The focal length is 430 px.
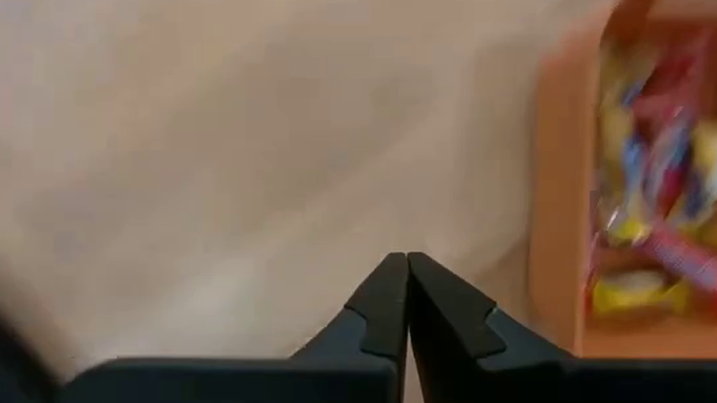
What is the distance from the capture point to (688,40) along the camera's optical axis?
18.2cm

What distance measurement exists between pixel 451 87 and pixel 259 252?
0.405 ft

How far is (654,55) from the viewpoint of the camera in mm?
183

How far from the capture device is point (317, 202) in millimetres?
208

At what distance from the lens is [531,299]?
21.1 centimetres

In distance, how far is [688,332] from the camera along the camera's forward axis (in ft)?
0.645

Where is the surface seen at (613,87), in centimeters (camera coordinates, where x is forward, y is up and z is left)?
(19.0, 5.2, -11.7)

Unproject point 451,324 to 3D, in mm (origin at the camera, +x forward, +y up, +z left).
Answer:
(68, -20, -15)

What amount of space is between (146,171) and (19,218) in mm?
63

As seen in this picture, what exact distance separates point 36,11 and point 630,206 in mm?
285

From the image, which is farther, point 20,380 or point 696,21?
point 20,380

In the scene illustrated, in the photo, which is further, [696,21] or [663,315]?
[663,315]

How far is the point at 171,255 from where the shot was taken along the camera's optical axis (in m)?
0.207

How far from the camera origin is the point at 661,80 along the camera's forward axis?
189 mm

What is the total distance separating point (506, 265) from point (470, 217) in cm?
3.2

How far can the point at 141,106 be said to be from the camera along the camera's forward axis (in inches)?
7.83

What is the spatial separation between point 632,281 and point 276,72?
0.662ft

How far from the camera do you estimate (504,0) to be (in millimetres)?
202

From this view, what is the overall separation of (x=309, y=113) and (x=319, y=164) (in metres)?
0.025

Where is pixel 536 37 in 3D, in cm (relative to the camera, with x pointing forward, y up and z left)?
(20.5, 8.1, -8.7)
